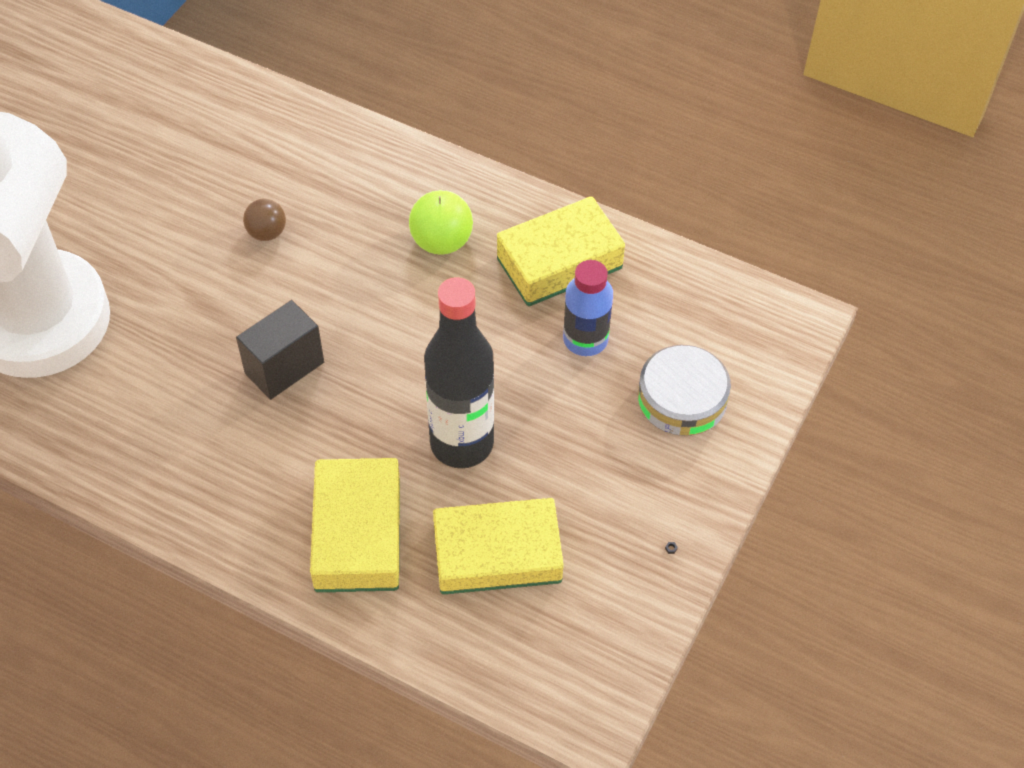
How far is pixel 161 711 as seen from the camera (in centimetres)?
209.4

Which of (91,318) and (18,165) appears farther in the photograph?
(91,318)

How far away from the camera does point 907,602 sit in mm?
2194

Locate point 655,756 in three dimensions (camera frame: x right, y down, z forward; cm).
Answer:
(19.3, 50.1, 206.6)

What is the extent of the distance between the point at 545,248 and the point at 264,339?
29.2 centimetres

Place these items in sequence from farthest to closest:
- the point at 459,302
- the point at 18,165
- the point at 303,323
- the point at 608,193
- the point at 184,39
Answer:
the point at 608,193 > the point at 184,39 > the point at 303,323 > the point at 18,165 > the point at 459,302

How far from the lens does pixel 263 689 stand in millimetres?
2113

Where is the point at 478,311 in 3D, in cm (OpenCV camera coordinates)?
(-3.3, -7.2, 151.8)

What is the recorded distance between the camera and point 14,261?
1323 millimetres

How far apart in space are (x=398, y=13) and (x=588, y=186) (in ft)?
1.764

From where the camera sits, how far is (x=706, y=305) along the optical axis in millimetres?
1524

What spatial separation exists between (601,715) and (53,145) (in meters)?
0.687

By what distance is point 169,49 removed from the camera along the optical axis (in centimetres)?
171.3

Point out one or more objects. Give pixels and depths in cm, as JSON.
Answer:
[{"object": "ball", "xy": [264, 219], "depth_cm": 153.1}, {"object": "can", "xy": [684, 390], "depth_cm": 142.6}]

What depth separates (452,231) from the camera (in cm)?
151.5

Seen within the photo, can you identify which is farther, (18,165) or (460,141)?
(460,141)

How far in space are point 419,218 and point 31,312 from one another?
0.379m

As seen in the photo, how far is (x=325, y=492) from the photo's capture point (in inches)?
53.55
